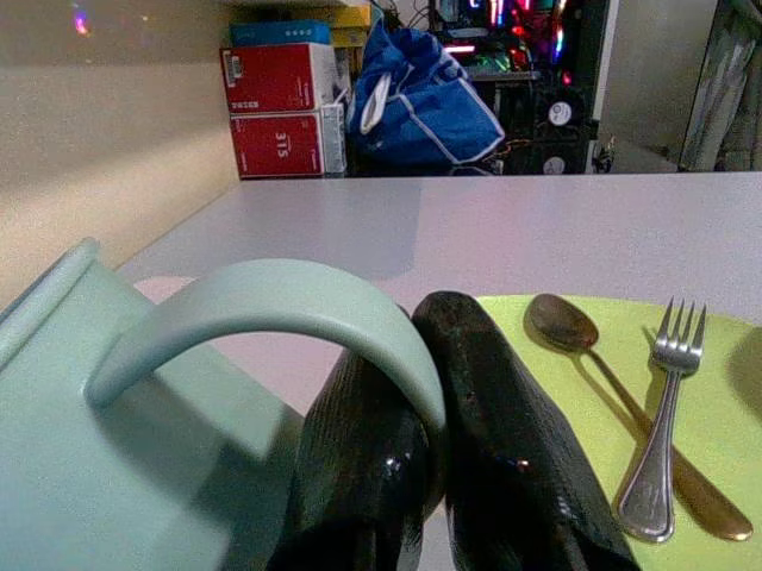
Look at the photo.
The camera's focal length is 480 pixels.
How far into the scene is the fork, counting from the camera? Measure in centimeters.
Answer:
Roughly 22.0 centimetres.
how wide is the blue bag, more than 40 centimetres? Reply YES or NO.
Answer:
NO
I want the one farther from the camera, the blue bag or the spoon.
Answer:
Probably the blue bag.
